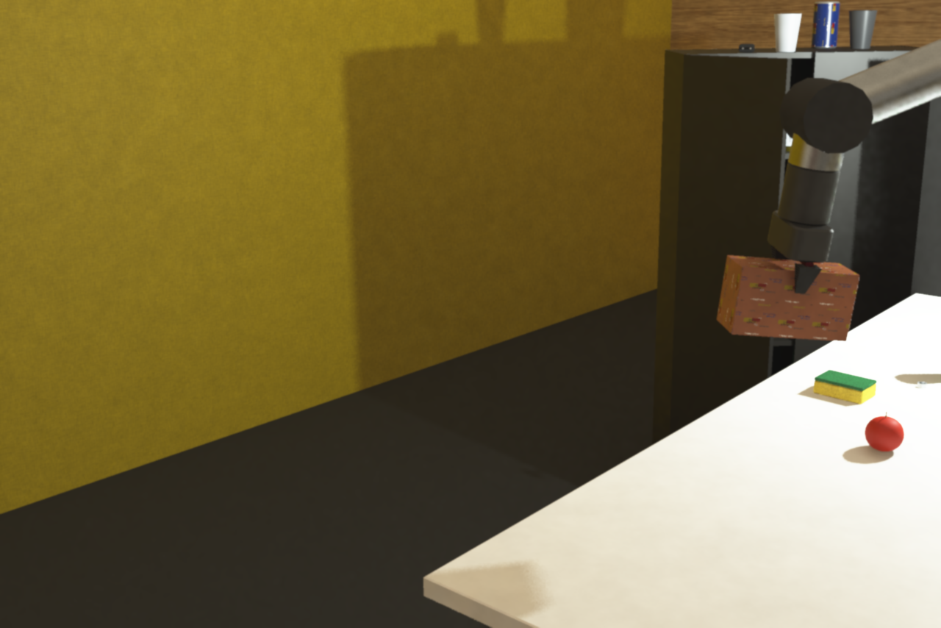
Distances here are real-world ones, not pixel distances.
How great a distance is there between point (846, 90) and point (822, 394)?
743 mm

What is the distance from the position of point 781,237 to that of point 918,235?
1280 millimetres

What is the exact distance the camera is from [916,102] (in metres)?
1.453

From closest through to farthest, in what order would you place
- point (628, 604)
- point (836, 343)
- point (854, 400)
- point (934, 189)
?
point (628, 604) → point (854, 400) → point (836, 343) → point (934, 189)

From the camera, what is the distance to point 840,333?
5.083 ft

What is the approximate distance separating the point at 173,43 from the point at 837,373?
2289 mm

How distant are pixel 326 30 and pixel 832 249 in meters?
1.890

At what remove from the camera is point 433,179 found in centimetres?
425.7

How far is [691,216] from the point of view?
2.817 metres

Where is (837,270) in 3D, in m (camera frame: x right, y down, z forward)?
(0.524, -0.061, 1.540)

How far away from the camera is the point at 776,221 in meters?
1.541

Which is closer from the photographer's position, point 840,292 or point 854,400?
point 840,292

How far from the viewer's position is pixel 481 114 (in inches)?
172.79

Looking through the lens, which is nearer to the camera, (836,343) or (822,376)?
(822,376)

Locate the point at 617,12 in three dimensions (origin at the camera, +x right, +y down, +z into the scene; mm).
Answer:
(667, -1373, 4907)

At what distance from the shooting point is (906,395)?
198.3cm

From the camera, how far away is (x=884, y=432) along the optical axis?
5.634 feet
